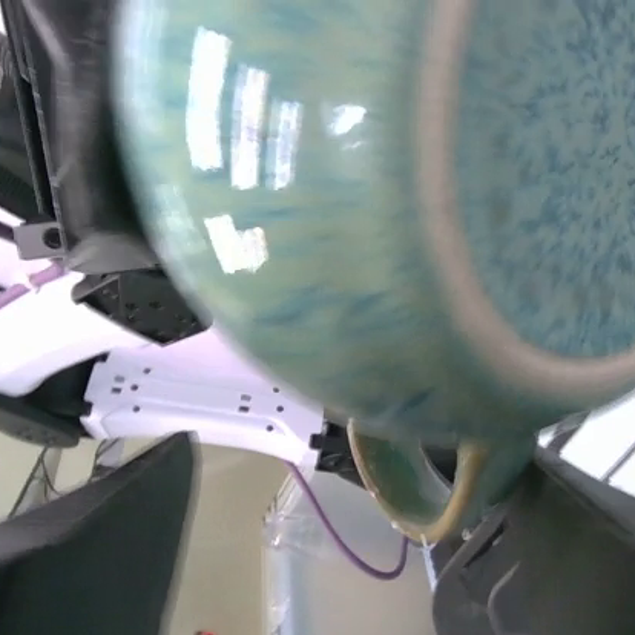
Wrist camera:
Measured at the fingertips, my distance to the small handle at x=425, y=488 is 0.023 metres.
